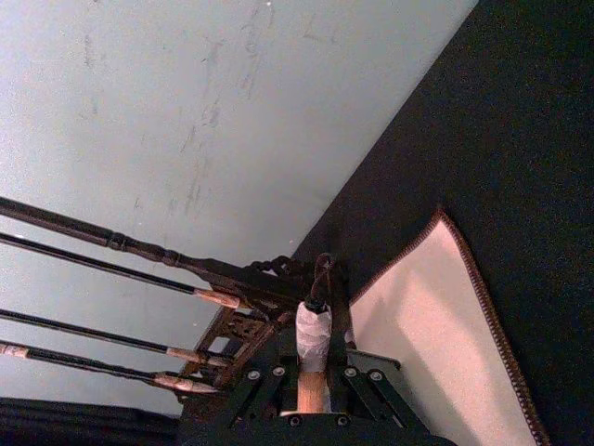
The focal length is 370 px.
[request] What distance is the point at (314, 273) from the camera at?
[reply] The scene depth at the point at (314, 273) is 13.5 inches.
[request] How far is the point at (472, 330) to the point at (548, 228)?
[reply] A straight line from the point at (472, 330) to the point at (548, 228) would be 2.6 inches long.
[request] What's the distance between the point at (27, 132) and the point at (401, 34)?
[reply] distance from the point at (27, 132) to the point at (401, 34) is roughly 15.4 inches
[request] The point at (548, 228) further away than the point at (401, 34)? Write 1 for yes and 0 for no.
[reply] 0
